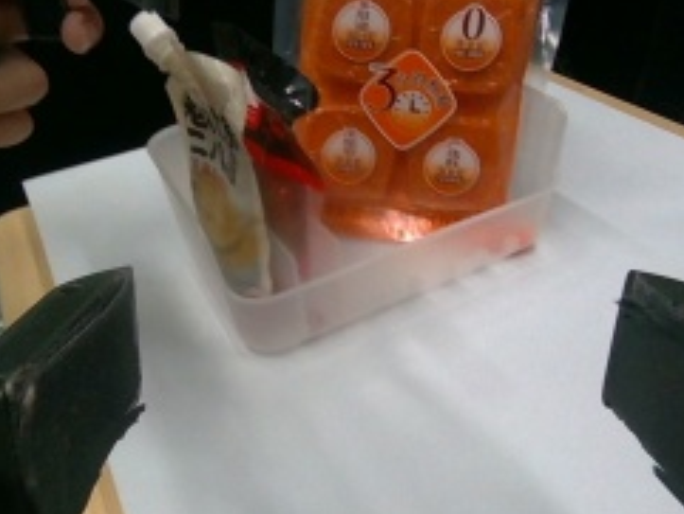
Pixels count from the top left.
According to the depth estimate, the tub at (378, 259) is 13.5 inches from the camera.
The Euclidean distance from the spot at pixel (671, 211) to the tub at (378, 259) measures 9.3 inches.
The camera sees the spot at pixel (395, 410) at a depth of 12.6 inches.
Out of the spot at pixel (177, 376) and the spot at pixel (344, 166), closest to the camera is the spot at pixel (177, 376).
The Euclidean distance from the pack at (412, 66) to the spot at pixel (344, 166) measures 3.0 inches.
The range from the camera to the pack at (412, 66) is 15.5 inches.
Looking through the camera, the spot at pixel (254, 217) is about 12.7 inches away.
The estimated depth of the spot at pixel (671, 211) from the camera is 17.5 inches.
